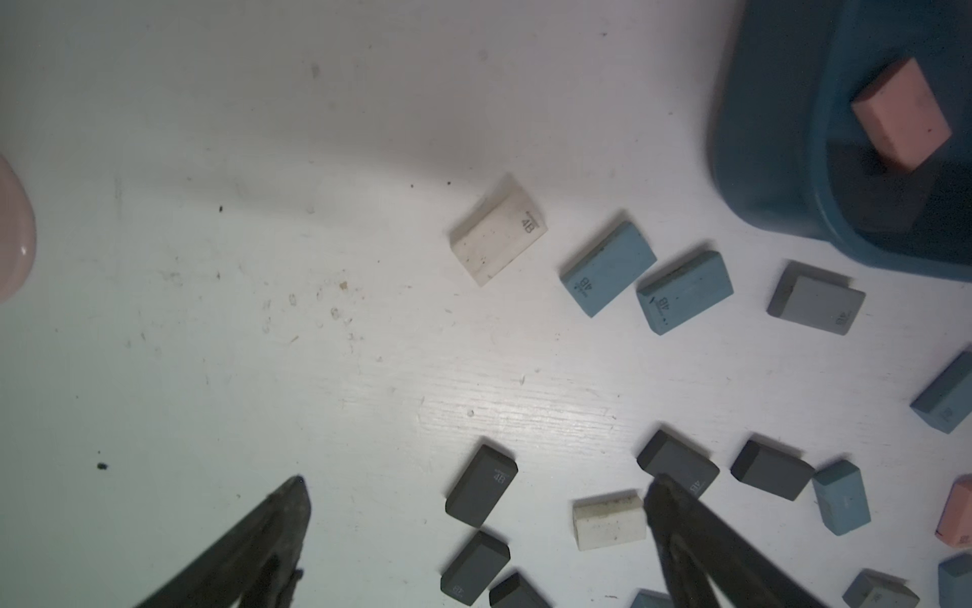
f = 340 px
From the camera, which is not to the left of the other, the dark eraser @ (491,471) or the black eraser @ (666,457)? Return JSON.

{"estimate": "the black eraser"}

Would the claim 'the dark eraser @ (491,471) sits to the left of the black eraser @ (666,457) from the camera's view' be accurate? Return JSON.

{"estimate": "yes"}

